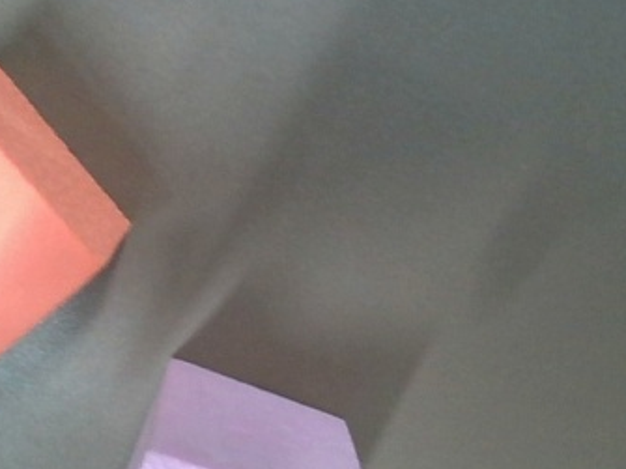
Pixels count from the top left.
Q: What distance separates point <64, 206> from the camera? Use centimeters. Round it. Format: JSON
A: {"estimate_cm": 16}
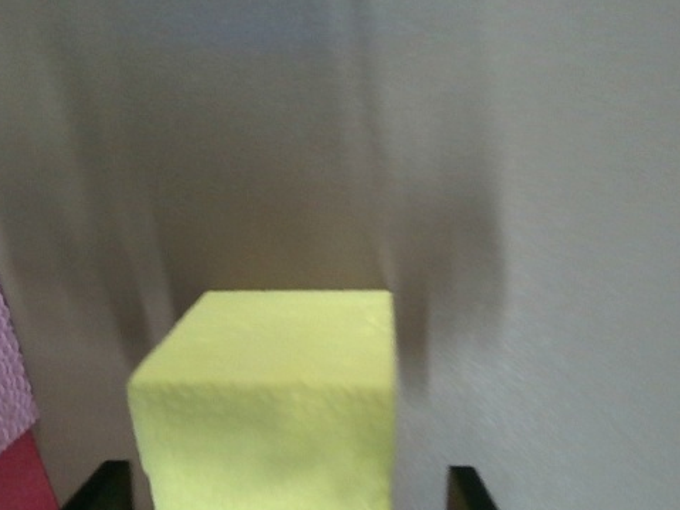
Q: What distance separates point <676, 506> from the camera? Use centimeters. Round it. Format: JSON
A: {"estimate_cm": 18}
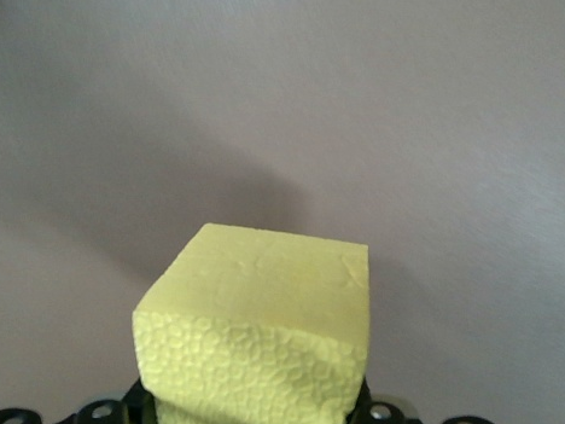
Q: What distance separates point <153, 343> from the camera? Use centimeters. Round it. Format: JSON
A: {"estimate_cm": 12}
